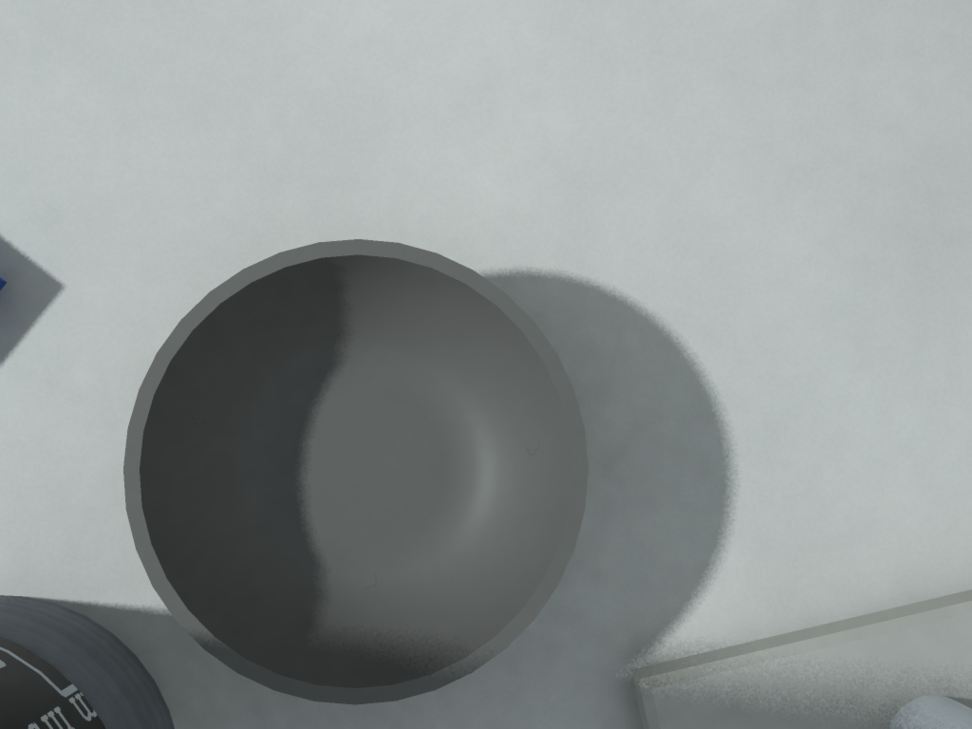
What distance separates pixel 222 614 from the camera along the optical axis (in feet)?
0.800

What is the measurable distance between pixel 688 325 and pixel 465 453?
0.055m

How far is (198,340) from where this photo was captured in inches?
9.61

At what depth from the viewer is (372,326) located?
26.1 cm

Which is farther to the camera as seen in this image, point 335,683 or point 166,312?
point 166,312

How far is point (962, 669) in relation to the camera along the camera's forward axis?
253 mm

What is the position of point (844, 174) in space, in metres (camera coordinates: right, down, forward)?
(0.077, -0.041, 0.275)

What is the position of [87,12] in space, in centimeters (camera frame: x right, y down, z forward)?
(-8.5, -7.5, 27.3)

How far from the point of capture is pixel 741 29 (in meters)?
0.276

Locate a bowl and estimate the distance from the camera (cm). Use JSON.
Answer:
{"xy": [355, 472], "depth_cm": 26.3}

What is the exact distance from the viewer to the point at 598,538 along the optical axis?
0.268 meters

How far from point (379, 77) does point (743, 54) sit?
7.9 centimetres

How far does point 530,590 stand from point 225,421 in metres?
0.071

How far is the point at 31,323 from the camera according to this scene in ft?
0.879

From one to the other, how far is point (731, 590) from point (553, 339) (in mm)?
65

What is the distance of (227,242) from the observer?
0.270 meters
